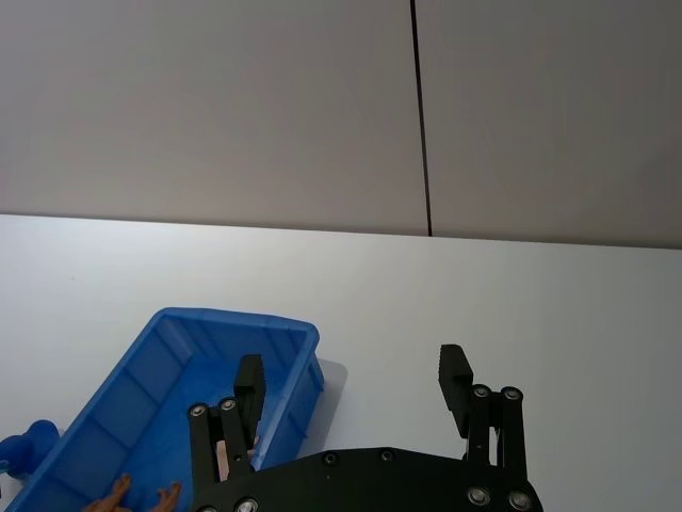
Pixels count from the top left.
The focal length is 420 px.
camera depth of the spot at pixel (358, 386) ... 39.8 cm
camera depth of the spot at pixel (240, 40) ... 45.5 cm
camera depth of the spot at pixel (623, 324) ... 39.0 cm
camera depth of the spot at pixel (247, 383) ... 15.5 cm
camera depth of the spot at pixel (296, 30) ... 42.8 cm
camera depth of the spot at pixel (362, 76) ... 43.8 cm
